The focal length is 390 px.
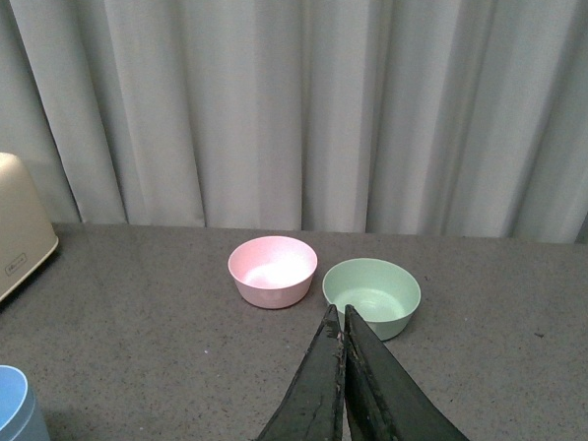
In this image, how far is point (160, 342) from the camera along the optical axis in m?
0.467

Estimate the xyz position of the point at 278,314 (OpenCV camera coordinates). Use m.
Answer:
(-0.020, 0.122, 0.507)

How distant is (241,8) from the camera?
1.680ft

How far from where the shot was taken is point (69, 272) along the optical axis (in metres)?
0.590

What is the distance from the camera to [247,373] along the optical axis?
425 millimetres

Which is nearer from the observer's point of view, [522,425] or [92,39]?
[522,425]

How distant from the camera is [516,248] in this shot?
0.641 metres

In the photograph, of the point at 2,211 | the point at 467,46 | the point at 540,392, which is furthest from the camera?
the point at 467,46

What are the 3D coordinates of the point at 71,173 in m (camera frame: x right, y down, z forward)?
(-0.369, -0.078, 0.651)

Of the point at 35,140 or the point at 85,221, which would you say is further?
the point at 85,221

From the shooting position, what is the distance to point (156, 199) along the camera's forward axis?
2.217 feet

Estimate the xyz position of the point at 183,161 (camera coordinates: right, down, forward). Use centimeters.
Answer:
(-17.9, -9.5, 63.9)

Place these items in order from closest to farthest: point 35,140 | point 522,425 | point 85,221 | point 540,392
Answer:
point 522,425 → point 540,392 → point 35,140 → point 85,221

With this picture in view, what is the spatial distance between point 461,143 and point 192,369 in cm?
53.0

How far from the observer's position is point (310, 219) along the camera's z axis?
708 mm

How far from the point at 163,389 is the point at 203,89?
0.416 m

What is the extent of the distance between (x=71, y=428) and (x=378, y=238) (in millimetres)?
495

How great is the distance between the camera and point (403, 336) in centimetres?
47.1

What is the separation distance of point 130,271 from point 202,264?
0.351 ft

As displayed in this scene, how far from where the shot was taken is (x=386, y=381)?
0.072m

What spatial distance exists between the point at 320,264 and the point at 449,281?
7.51 inches

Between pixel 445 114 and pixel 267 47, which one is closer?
pixel 267 47

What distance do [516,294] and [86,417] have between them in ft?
1.792
